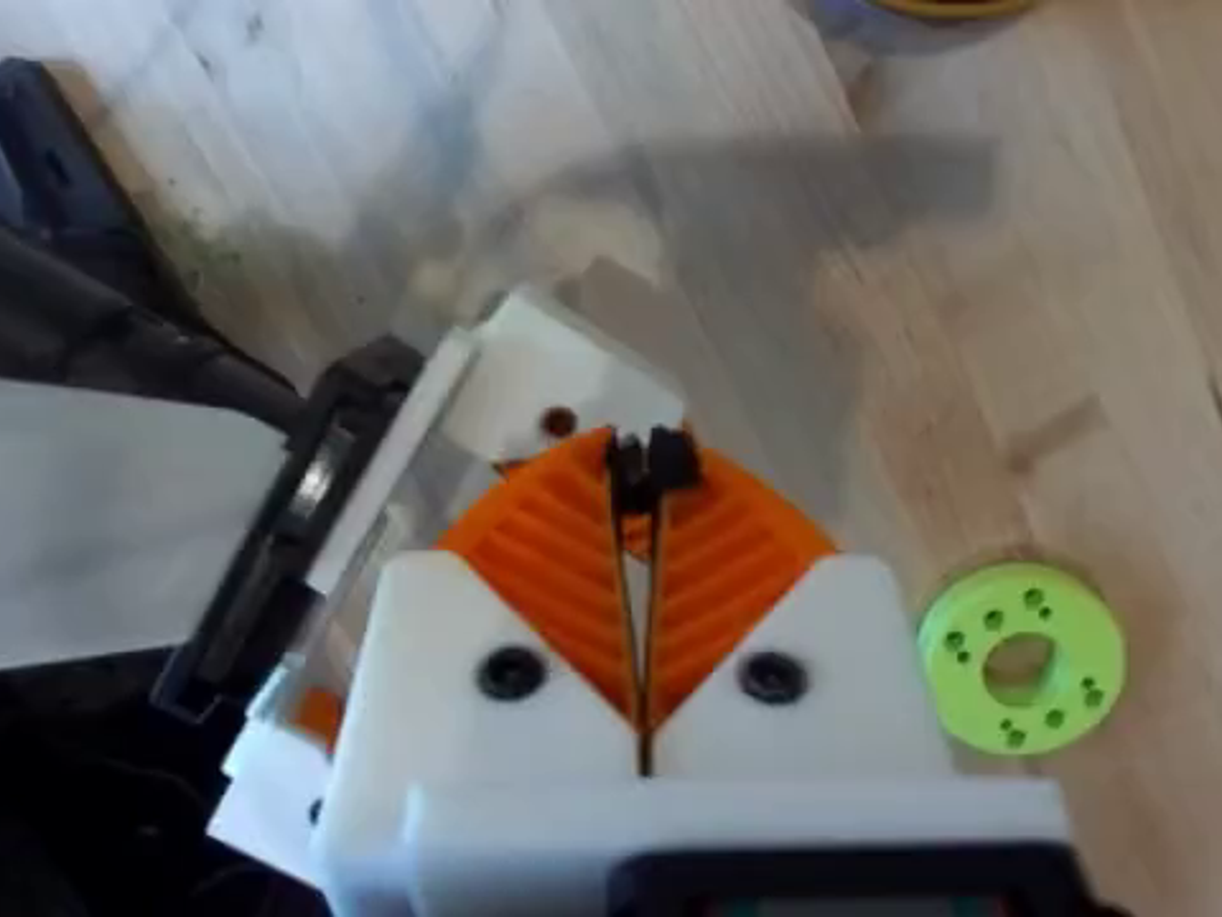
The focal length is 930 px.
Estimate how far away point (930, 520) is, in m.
0.424
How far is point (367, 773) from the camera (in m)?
0.115
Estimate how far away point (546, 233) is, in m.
0.401
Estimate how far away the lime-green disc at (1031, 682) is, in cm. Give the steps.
Physical size ≈ 8.8 cm
Edge pixels: (996, 567), (1052, 749)
Size in pixels = √((1052 − 996)² + (749 − 567)²) = 190 px
Distance = focal length × physical size / size in pixels = 930 × 8.8 / 190 = 43.1 cm
